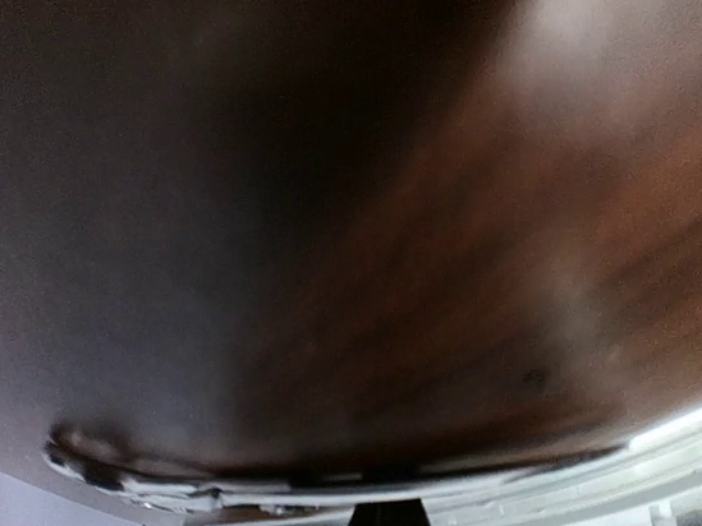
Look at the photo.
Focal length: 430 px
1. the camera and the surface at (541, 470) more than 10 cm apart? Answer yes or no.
no
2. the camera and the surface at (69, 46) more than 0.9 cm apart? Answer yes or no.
yes
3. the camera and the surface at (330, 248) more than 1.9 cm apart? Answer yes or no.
yes
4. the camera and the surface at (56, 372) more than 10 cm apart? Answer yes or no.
no
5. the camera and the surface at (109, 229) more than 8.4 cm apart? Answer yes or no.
no
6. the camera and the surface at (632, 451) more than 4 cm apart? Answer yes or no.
yes
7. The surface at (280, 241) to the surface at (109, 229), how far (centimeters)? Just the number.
1.6
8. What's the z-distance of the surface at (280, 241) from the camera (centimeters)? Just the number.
3.3
